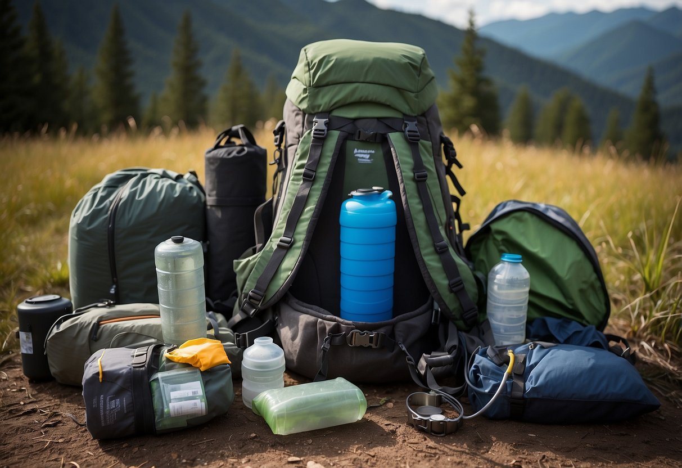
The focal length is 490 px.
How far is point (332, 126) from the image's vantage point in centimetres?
313

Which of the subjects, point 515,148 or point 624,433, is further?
point 515,148

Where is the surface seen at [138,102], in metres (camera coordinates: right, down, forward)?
(-17.88, -11.56, 42.84)

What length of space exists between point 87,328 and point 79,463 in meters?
0.84

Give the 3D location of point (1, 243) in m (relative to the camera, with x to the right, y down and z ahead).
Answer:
(-3.20, 0.09, 4.58)

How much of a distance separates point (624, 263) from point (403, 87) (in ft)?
9.11

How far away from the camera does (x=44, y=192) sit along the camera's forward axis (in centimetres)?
620

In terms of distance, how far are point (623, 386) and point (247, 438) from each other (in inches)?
77.9

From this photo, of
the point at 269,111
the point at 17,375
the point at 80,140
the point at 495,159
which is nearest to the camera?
the point at 17,375

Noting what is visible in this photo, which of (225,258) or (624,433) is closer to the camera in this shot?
(624,433)

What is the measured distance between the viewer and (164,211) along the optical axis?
3.47 meters

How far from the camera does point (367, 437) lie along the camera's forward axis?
8.13 ft

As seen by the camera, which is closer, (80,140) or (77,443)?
(77,443)

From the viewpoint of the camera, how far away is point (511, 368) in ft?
8.70

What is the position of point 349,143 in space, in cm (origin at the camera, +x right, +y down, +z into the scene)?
(5, -58, 312)

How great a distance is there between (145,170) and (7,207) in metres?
2.66

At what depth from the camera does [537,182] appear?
22.6 feet

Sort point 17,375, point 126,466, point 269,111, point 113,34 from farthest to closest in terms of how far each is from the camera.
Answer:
point 269,111 > point 113,34 > point 17,375 > point 126,466

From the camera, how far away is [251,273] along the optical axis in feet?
10.4

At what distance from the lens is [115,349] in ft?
8.51

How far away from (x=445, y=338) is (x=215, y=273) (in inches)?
68.0

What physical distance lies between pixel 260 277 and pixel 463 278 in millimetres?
1308

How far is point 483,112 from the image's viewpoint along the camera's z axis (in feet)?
136
